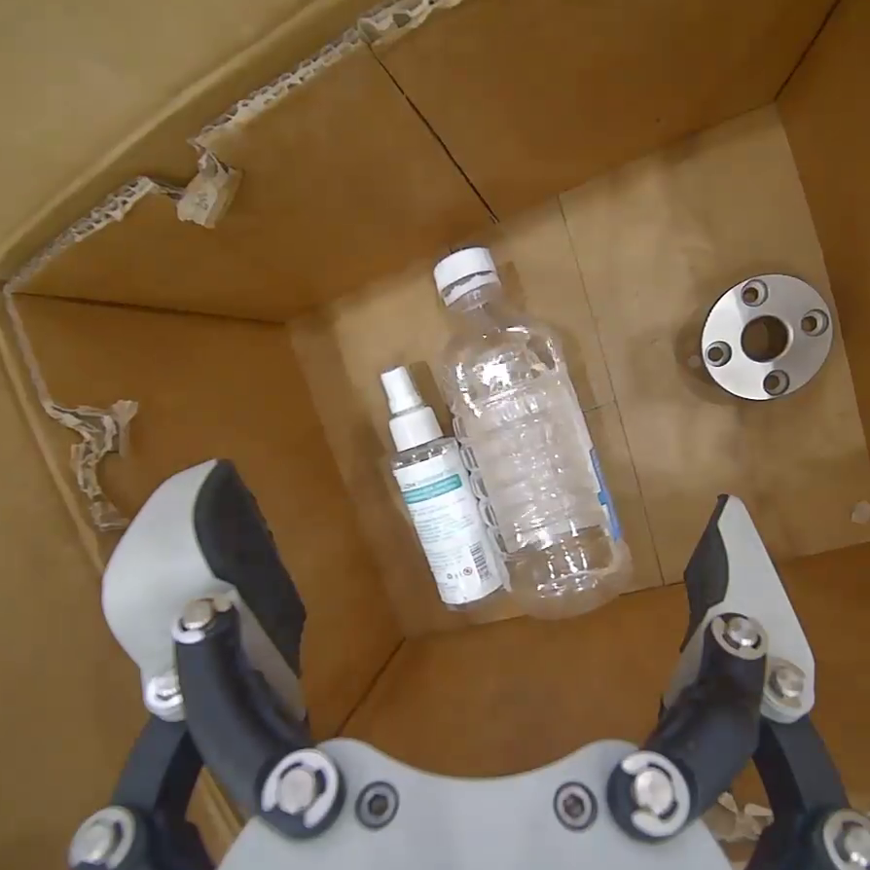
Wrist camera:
Give the 3D distance separating the white cap at (470, 268) and the round metal flange at (768, 332). Use cm. Number only.
14.2

Grasp planning: width of the round metal flange at (768, 332) in cm? Number only.
5.9

